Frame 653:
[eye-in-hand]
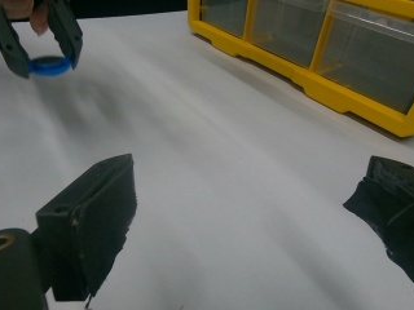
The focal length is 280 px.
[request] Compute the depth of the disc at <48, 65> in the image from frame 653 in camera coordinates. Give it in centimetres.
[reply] 18.2 cm
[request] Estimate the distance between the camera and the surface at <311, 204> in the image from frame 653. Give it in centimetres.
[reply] 20.5 cm
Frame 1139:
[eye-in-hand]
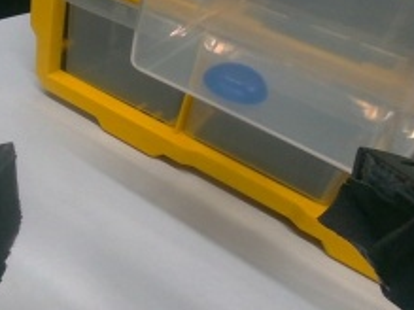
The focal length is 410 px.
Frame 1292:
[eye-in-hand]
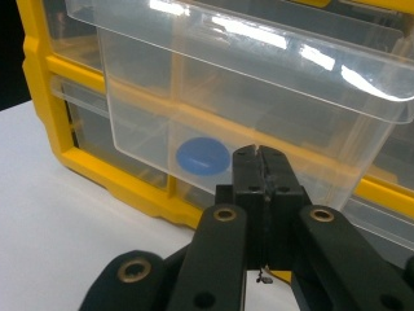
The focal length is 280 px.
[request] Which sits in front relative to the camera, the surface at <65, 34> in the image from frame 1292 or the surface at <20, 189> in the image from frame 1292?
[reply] the surface at <65, 34> in the image from frame 1292
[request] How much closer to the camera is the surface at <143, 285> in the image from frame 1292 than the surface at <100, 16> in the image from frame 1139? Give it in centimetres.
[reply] 24.3 cm
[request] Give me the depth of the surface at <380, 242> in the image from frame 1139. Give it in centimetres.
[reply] 9.0 cm
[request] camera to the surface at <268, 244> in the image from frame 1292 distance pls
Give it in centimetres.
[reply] 8.1 cm
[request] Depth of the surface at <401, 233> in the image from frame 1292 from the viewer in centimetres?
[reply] 15.3 cm
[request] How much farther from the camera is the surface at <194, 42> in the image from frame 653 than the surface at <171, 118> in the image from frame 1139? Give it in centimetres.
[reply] 15.6 cm
